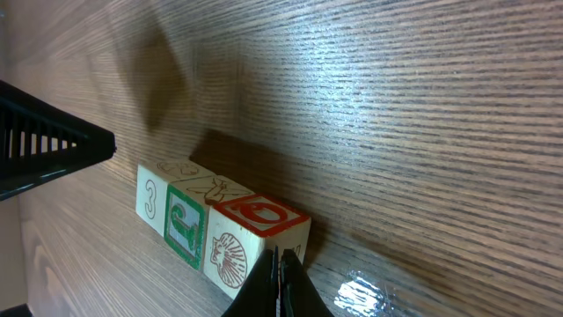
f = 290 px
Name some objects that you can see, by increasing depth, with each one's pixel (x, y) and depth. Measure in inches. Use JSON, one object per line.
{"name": "wooden alphabet block", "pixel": [238, 230], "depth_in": 4.0}
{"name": "wooden alphabet block", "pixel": [188, 202], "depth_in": 4.7}
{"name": "wooden alphabet block", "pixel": [153, 178], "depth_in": 5.4}

